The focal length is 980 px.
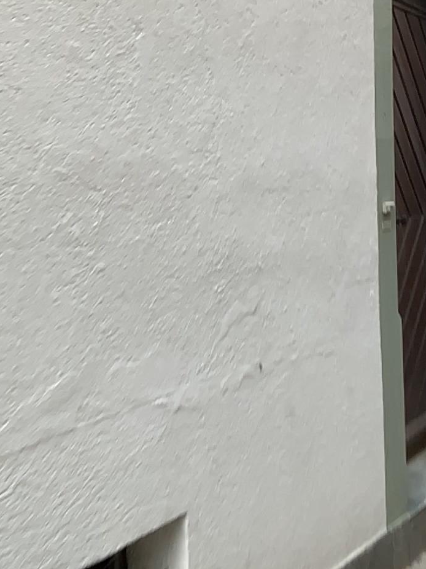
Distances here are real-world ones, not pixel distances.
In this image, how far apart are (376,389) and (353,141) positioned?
3.04ft

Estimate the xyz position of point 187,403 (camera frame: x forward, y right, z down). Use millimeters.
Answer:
(2602, -66, 306)

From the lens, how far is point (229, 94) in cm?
274

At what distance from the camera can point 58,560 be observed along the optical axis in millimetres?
2145

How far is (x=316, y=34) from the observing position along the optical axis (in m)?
3.21

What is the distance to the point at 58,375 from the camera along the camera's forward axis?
7.02ft

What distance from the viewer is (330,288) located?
3362 millimetres

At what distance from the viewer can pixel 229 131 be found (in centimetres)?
274

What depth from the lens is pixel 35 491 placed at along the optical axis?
2.08 metres

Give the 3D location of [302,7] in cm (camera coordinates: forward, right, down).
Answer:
(312, 29, -89)

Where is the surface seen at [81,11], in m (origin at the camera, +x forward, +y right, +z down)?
(2.15, -0.29, -0.61)

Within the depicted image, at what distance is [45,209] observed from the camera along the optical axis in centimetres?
207

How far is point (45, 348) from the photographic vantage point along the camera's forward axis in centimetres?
209
